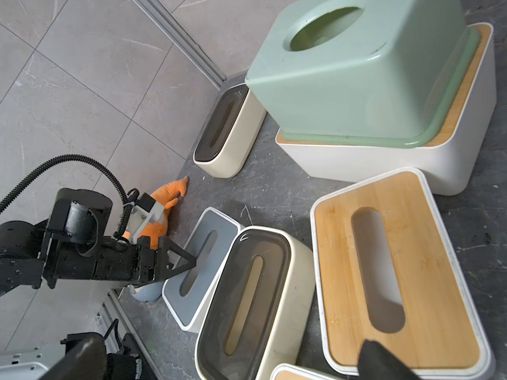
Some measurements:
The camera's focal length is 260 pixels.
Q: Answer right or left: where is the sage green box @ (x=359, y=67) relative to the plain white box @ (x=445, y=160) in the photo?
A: Left
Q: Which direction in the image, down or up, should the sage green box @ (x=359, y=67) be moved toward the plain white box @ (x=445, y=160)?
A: Down
